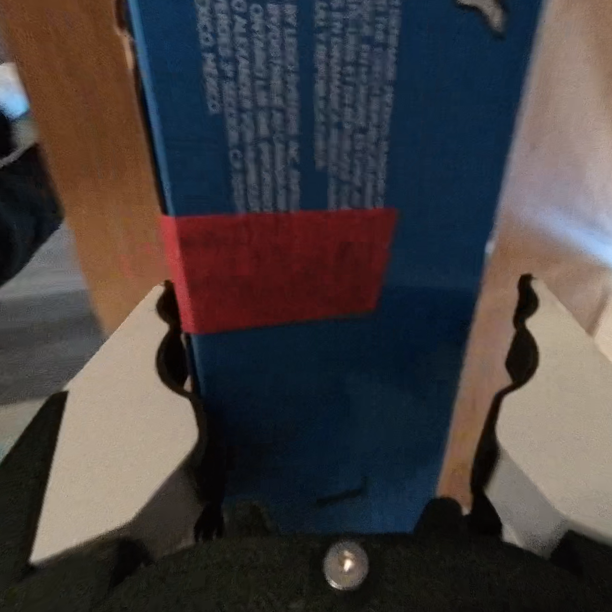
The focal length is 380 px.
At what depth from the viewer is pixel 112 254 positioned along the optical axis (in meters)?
0.330

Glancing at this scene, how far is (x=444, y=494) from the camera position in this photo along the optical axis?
0.598m

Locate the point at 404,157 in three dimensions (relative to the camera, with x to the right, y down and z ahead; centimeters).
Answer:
(2.0, -3.0, 7.4)

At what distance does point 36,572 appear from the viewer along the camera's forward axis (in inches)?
2.32

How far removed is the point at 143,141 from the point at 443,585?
325 millimetres

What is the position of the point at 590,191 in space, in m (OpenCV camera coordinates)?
(0.326, -0.132, 0.389)

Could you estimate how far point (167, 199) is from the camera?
0.230ft

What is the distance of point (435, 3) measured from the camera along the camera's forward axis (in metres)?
0.062

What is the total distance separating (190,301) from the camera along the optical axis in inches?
3.16

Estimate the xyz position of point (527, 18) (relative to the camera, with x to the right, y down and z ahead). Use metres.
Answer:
(0.042, -0.054, 0.065)

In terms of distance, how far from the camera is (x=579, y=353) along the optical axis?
3.29 inches

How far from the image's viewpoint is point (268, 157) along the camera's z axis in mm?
69

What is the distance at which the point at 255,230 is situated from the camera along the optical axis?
0.075 meters

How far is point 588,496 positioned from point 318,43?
0.087m
